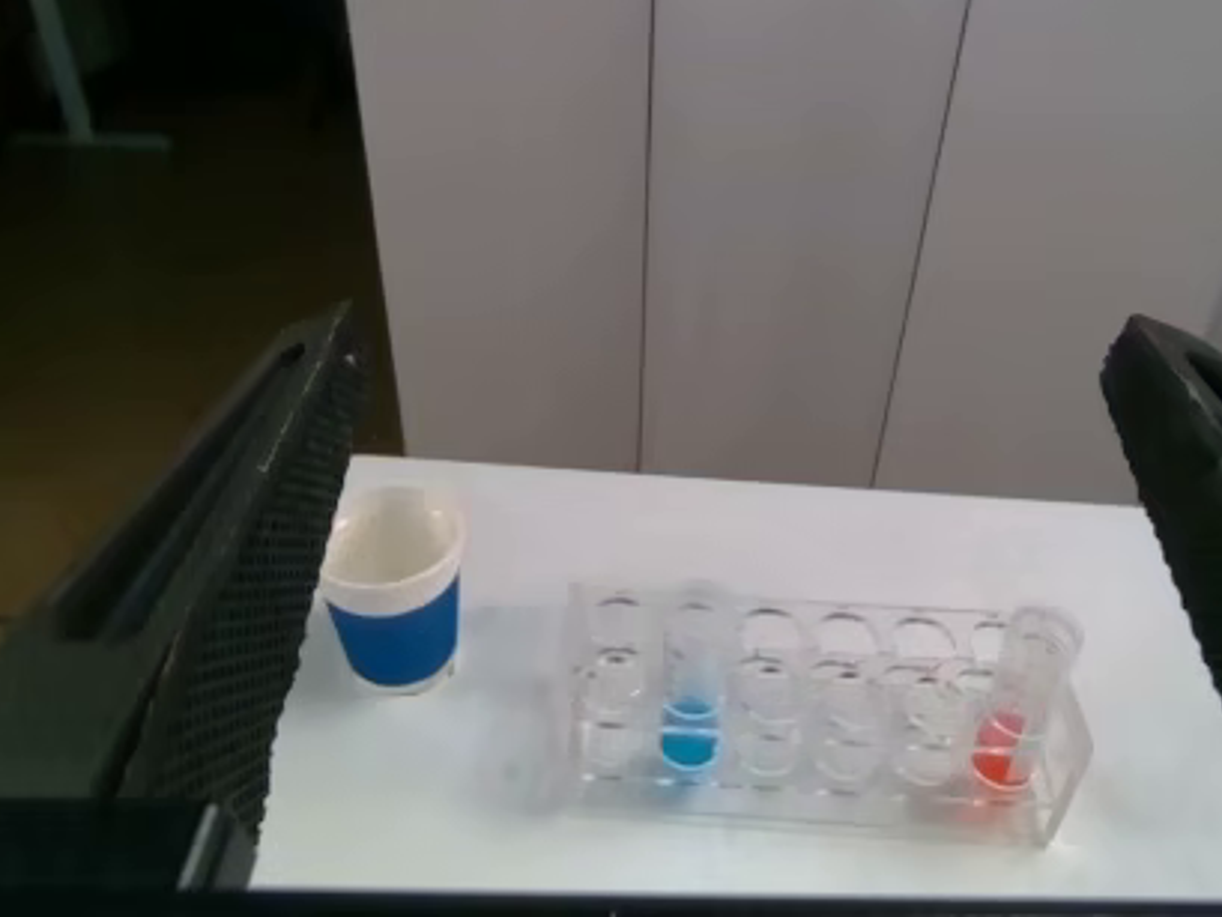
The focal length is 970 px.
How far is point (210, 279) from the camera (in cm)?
247.2
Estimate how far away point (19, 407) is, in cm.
201.7
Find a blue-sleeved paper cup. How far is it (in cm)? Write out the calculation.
Position in the image: (395, 554)
Opposite edges: (381, 691), (398, 489)
Size in the image = √((398 - 381)² + (691 - 489)²) = 203 px
Physical size ≈ 10.6 cm
Depth = focal length · physical size / size in the image = 970 · 10.6 / 203 = 50.7 cm
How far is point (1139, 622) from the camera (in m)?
0.565
